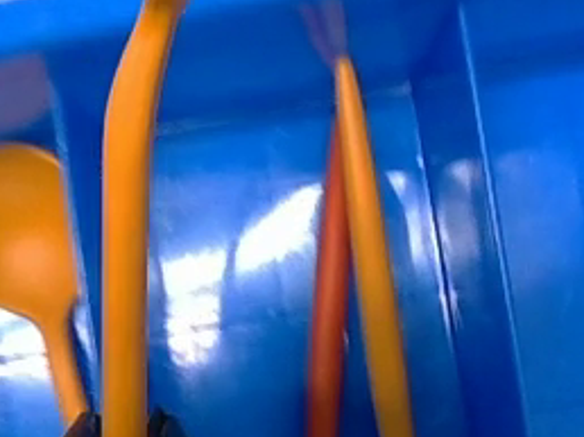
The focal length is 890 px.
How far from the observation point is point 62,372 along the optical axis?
223 millimetres

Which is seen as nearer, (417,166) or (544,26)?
(544,26)

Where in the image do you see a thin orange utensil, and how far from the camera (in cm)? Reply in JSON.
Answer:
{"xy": [150, 73], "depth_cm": 11.9}

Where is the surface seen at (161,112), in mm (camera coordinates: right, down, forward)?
(-32, -26, 221)

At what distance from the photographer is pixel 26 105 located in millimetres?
193

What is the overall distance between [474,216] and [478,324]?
0.028 meters

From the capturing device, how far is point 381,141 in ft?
0.778

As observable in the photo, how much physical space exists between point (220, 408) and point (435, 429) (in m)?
0.055

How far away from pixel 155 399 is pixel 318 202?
0.067 meters

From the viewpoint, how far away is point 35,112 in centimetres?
19.8

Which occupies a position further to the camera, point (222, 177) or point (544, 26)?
point (222, 177)

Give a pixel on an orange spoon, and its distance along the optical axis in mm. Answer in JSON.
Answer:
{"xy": [10, 232], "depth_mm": 219}

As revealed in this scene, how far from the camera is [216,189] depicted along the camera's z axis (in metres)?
0.237

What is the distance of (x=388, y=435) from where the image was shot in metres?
0.210

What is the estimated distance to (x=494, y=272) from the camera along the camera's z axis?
18.6cm

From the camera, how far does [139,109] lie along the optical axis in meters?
0.118

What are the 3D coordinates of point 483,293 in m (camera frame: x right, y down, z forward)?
(0.041, 0.017, 0.198)

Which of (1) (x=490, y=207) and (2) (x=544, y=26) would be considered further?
(2) (x=544, y=26)

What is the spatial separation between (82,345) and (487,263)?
104 mm
